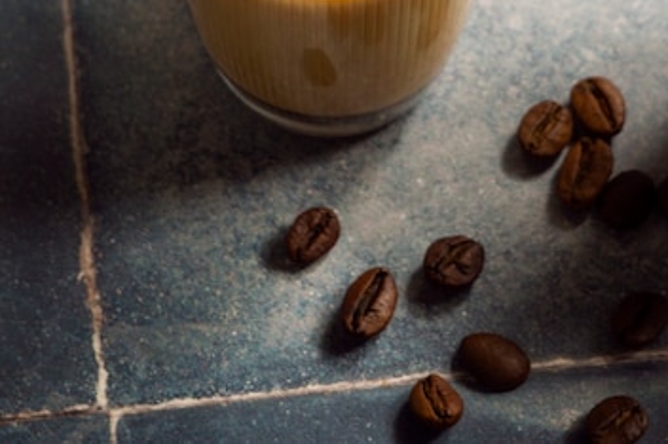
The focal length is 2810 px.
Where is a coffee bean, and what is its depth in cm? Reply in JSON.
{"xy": [369, 302], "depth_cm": 46.4}
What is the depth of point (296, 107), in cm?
47.7
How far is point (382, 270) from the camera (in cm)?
46.9
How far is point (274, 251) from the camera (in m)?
0.47
